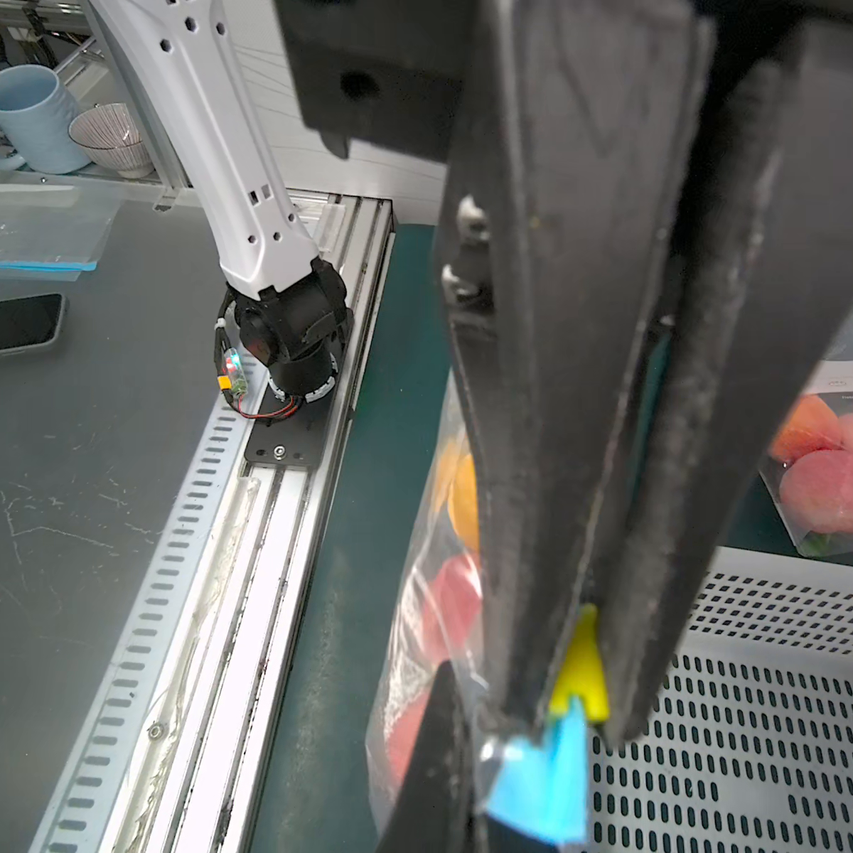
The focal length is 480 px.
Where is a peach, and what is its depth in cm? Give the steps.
Pixel: (828, 487)
Edge pixels: (830, 450), (830, 532)
Span in the image = 532 - 450 = 82 px
Real span ≈ 7.1 cm
Distance = focal length * real span / span in the image = 480 * 7.1 / 82 = 41.6 cm
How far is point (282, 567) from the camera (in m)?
0.419
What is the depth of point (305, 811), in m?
0.337
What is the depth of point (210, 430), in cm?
48.6
